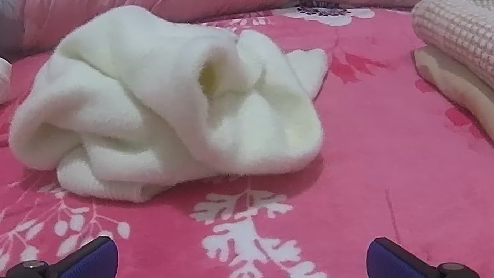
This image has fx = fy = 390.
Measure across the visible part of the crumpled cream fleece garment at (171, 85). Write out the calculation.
Real size ≈ 13.8 cm
Edge pixels: (160, 190), (178, 23)
Apparent size = sqrt((178 - 160)^2 + (190 - 23)^2) = 168 px
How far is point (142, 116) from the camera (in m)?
0.289
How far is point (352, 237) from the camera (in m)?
0.269
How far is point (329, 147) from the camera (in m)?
0.371
